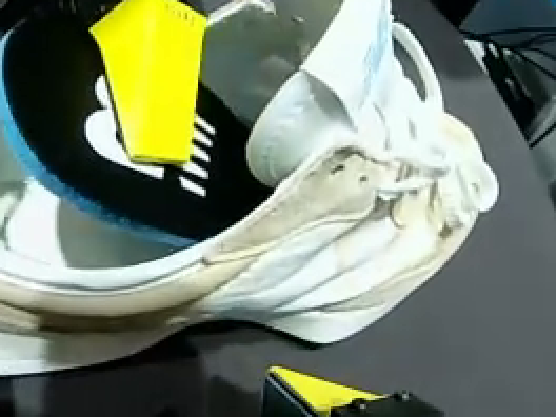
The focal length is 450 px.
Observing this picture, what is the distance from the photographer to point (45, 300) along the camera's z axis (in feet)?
0.300

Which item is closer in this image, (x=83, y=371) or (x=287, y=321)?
(x=83, y=371)

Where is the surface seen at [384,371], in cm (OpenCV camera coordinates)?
(6.0, 8.2, 21.9)

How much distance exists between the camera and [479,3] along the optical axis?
109.7 centimetres

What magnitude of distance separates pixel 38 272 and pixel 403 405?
0.085 m

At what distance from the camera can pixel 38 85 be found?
0.088 meters

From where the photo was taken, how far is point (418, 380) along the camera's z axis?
226 millimetres

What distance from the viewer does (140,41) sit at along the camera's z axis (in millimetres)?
93

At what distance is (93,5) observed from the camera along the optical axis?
0.098 m

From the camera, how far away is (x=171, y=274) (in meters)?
0.110

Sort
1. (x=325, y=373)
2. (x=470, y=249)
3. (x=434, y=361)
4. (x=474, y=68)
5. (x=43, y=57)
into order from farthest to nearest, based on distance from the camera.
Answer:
(x=474, y=68), (x=470, y=249), (x=434, y=361), (x=325, y=373), (x=43, y=57)

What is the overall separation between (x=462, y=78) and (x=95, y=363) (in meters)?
0.374

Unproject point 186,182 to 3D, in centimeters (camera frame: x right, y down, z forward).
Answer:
(-2.4, -0.7, 11.4)

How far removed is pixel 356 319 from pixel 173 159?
13.1 centimetres

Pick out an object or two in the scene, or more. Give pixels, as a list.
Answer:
- blue-edged insole (64, 123)

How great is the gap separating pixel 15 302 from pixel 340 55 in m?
0.100

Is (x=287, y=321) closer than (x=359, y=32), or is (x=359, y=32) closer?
(x=359, y=32)

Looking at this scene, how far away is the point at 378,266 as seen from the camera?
17.4 centimetres
